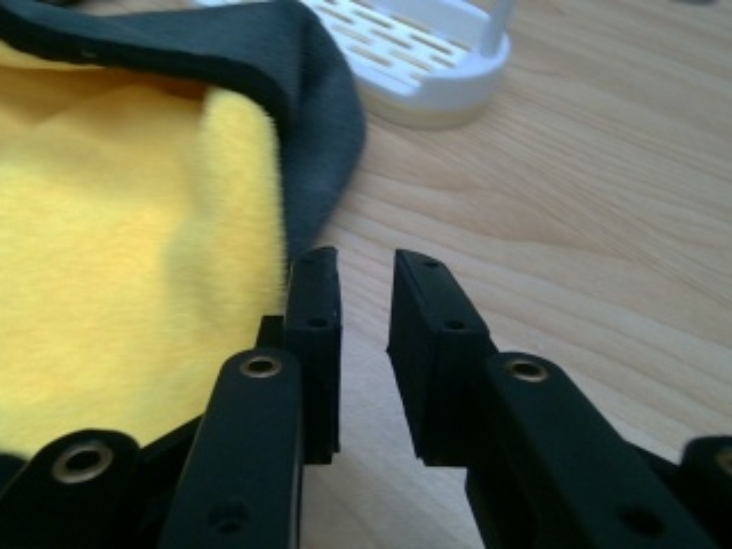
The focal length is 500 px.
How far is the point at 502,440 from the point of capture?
2.53 inches

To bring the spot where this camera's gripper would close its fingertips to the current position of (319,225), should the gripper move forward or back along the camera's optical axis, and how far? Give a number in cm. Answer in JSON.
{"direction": "forward", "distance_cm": 5.7}

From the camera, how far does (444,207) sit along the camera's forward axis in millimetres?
187

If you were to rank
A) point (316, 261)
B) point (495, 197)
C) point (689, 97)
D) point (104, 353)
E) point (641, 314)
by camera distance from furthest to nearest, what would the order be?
point (689, 97), point (495, 197), point (641, 314), point (104, 353), point (316, 261)

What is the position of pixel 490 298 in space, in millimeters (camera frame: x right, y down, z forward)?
(40, 8, 165)

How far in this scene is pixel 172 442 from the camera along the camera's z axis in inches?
2.45

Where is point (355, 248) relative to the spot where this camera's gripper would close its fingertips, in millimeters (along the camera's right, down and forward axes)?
(-3, -15, 57)

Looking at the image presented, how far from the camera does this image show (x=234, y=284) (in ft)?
0.41

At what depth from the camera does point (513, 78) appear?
243mm

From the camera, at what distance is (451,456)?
0.08m

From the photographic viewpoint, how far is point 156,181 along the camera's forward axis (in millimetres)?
162

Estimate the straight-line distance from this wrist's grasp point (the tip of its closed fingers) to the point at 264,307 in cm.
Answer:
2.6

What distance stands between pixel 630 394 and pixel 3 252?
0.19 metres

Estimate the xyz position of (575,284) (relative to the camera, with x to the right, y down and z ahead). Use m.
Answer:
(0.070, 0.003, 0.173)

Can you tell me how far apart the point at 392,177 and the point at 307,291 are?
4.55 inches

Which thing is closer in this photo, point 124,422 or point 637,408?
point 124,422

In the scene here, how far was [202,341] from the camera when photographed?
0.12 meters

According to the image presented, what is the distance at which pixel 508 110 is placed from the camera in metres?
0.23

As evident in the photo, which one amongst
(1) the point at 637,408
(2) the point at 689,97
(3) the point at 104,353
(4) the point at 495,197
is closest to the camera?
(3) the point at 104,353

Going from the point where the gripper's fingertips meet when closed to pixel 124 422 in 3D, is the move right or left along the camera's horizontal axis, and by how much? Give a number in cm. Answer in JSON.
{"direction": "left", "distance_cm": 5.3}

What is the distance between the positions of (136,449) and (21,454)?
0.211ft

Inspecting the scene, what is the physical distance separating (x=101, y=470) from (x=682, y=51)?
1.087ft

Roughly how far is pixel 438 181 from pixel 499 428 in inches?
5.53

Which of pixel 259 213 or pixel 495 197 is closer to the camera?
pixel 259 213

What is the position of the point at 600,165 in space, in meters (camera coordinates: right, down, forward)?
(0.096, -0.045, 0.212)

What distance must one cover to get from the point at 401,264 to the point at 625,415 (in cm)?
9.3

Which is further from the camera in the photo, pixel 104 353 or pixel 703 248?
pixel 703 248
